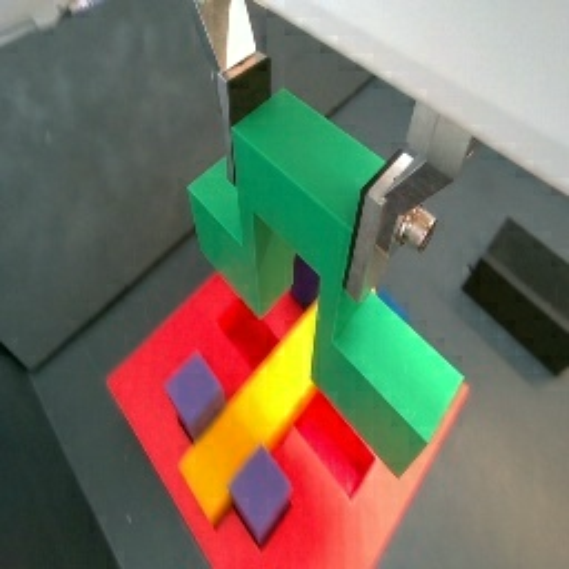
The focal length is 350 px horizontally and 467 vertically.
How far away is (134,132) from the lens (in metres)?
0.392

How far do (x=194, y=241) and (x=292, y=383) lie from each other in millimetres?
223

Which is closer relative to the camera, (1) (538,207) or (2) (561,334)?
(2) (561,334)

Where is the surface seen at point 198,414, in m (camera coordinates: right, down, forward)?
(-0.055, 0.067, 0.243)

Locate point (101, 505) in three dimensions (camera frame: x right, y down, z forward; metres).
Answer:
(-0.160, 0.149, 0.312)

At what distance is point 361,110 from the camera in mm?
562

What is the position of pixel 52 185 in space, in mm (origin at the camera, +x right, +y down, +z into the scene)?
(-232, -78, 355)

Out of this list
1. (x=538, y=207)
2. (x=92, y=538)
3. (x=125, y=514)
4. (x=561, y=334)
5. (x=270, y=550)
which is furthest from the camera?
(x=538, y=207)

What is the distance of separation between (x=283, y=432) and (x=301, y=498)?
4.0 centimetres

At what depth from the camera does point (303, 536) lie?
0.260 metres

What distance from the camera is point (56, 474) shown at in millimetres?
297

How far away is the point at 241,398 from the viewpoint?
27.4 cm

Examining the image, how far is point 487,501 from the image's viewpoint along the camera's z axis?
0.323 meters

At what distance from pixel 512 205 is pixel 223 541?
48.8 cm

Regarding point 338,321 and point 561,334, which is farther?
point 561,334

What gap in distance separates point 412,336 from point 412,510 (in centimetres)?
20.6

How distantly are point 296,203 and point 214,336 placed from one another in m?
0.208

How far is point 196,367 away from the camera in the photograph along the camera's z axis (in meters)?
0.255

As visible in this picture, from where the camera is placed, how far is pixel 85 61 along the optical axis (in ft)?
1.184

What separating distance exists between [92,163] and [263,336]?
232mm

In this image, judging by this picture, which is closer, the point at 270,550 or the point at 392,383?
the point at 392,383

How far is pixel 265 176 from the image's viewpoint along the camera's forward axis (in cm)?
14.8

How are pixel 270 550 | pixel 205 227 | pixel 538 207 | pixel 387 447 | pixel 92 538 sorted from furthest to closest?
pixel 538 207
pixel 92 538
pixel 270 550
pixel 205 227
pixel 387 447
